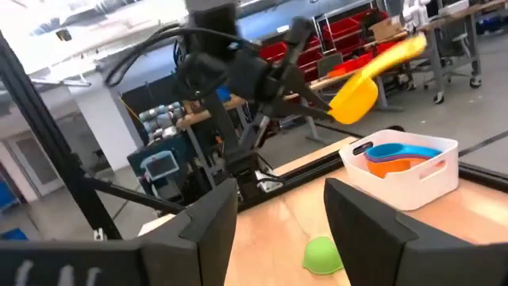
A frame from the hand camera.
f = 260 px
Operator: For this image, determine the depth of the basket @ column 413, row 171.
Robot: 16.0 inches.
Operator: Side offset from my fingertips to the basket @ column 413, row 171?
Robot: Right by 9.4 inches.
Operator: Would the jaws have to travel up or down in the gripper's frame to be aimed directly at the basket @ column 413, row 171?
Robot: Down.
